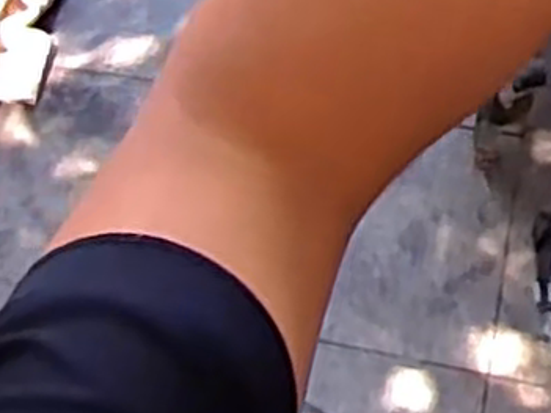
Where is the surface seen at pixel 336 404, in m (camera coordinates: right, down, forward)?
(0.058, 0.187, 1.045)

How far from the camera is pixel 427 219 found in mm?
1162

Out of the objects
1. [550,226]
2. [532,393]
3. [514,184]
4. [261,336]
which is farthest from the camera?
[514,184]

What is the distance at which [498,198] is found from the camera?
116.9 cm

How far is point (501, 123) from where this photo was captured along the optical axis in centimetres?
116.9

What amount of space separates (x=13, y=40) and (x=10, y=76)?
0.044 metres

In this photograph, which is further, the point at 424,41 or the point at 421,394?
the point at 421,394

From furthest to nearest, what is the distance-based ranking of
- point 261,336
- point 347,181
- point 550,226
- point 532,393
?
1. point 532,393
2. point 550,226
3. point 347,181
4. point 261,336

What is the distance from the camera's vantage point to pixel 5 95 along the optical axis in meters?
1.287

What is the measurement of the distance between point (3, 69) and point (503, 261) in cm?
62.0

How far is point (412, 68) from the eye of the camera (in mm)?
275

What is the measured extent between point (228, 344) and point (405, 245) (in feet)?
2.956

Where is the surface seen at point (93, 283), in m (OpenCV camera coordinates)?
(-0.044, 0.018, 0.263)

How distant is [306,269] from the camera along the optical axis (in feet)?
0.973

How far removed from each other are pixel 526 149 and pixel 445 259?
0.167 m

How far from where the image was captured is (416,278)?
112.5 cm

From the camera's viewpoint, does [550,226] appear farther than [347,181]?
Yes

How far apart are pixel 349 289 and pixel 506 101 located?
27.1 cm

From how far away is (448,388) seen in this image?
1.055 m

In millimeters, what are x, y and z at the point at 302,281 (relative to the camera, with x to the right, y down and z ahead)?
(7, 20, 294)

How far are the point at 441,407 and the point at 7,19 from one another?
678 millimetres

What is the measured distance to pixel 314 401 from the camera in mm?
1049
